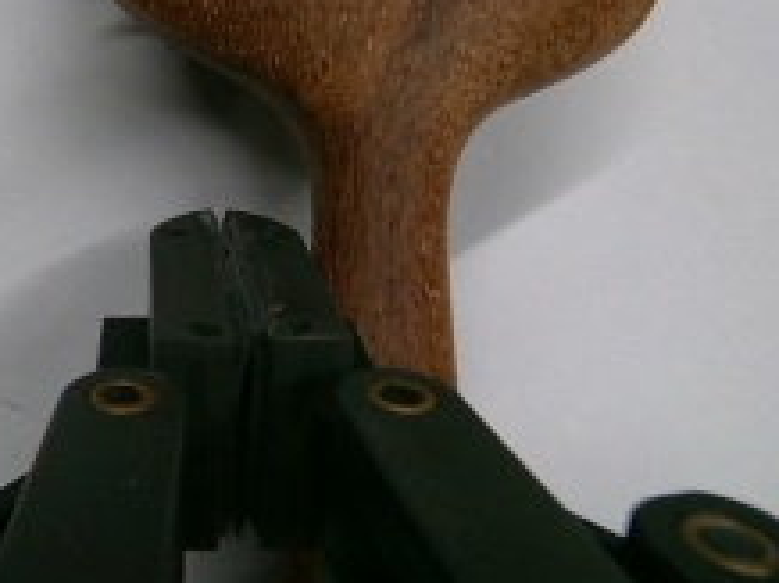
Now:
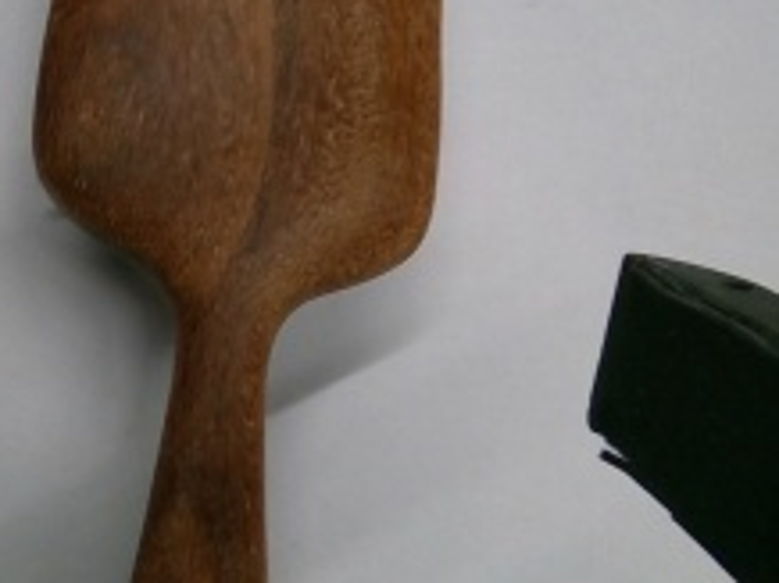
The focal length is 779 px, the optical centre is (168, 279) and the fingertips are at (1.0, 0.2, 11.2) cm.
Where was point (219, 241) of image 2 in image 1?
[373, 30]
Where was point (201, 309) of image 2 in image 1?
[352, 135]
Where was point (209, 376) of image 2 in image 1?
[372, 231]
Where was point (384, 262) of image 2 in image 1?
[605, 42]
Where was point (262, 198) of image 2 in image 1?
out of view
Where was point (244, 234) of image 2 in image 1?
[409, 15]
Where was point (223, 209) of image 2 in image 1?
out of view
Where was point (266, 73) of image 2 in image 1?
out of view
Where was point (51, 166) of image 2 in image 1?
out of view
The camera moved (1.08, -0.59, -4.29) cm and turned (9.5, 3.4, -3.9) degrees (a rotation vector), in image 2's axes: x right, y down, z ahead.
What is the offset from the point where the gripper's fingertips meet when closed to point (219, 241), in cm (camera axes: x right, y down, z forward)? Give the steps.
Same point in image 1: (373, 30)
Lens distortion: small
Without the rotation = (373, 30) rotated by (-9.5, -3.4, 3.9) degrees = (329, 181)
Shift in x = 329 - 219 = 110 px
Pixels from centre = 329 - 168 = 161 px
Depth = (focal length * move right - pixels from centre * move ahead) / shift = (779 * 1.08 - 161 * (-4.29)) / 110 = (841.32 - (-690.69)) / 110 = 1532.01 / 110 = 13.9 cm
Right of the camera = (x - centre x) * depth / focal length = (219 - 168) * 13.9 / 779 = 0.9 cm
Down from the camera = (y - centre y) * depth / focal length = (241 - 279) * 13.9 / 779 = -0.7 cm
From the fingertips = (right, down, depth) - fingertips = (0.9, -0.7, 13.9) - (1.0, 0.2, 11.2) = (-0.1, -0.9, 2.7) cm
Between the fingers? no
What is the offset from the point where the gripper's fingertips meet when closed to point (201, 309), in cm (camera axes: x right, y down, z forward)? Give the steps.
Same point in image 1: (352, 135)
Lens distortion: small
Without the rotation = (352, 135) rotated by (-9.5, -3.4, 3.9) degrees = (306, 278)
Shift in x = 306 - 201 = 105 px
Pixels from centre = 306 - 168 = 138 px
Depth = (focal length * move right - pixels from centre * move ahead) / shift = (779 * 1.08 - 138 * (-4.29)) / 105 = (841.32 - (-592.02)) / 105 = 1433.34 / 105 = 13.7 cm
Right of the camera = (x - centre x) * depth / focal length = (201 - 168) * 13.7 / 779 = 0.6 cm
Down from the camera = (y - centre y) * depth / focal length = (309 - 279) * 13.7 / 779 = 0.5 cm
From the fingertips = (right, down, depth) - fingertips = (0.6, 0.5, 13.7) - (1.0, 0.2, 11.2) = (-0.4, 0.3, 2.5) cm
Between the fingers? no
